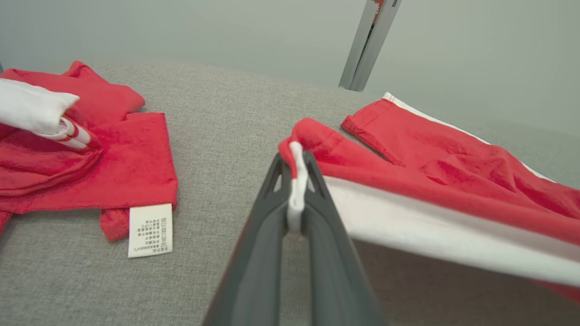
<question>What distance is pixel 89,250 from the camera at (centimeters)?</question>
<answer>16.1cm</answer>
